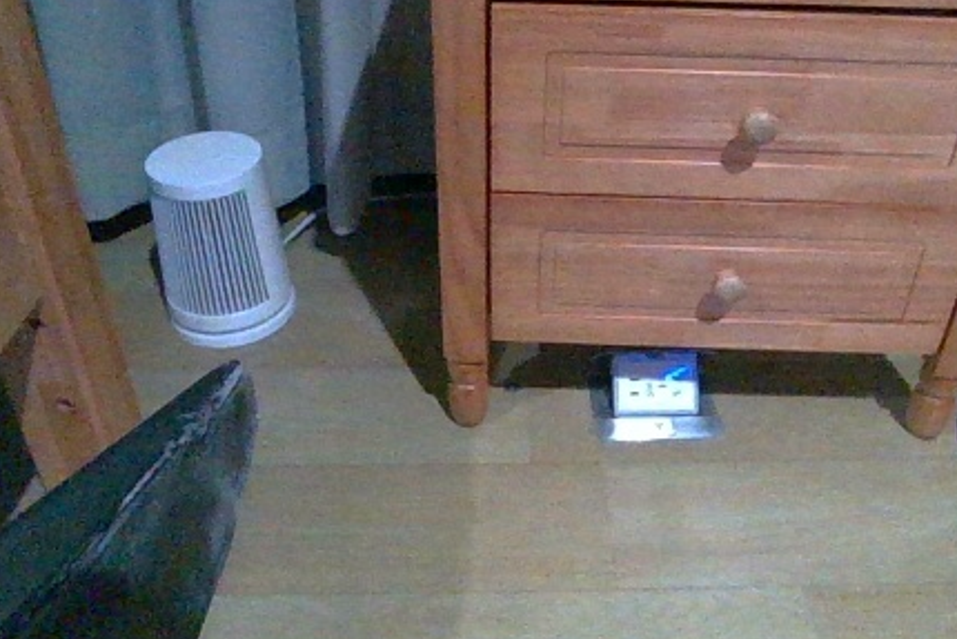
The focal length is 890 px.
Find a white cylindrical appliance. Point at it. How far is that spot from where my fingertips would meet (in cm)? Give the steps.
Where the fingertips would meet: at (604, 402), depth ≈ 10.2 cm
White cylindrical appliance: at (221, 237), depth ≈ 85.5 cm
Ahead = object depth - fingertip depth = 85.5 - 10.2 = 75.3 cm
Right of the fingertips ≈ -30.3 cm
Down from the fingertips ≈ 0.0 cm
Total distance = sqrt(ahead^2 + right^2 + down^2) = sqrt(75.3^2 + (-30.3)^2 + 0.0^2) = 81.2 cm
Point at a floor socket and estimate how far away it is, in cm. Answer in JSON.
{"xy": [655, 390], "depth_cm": 79.3}
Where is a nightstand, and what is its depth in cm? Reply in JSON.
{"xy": [773, 114], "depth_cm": 61.9}
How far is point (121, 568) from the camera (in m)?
0.071
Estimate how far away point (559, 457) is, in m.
0.780
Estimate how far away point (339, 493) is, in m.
0.744
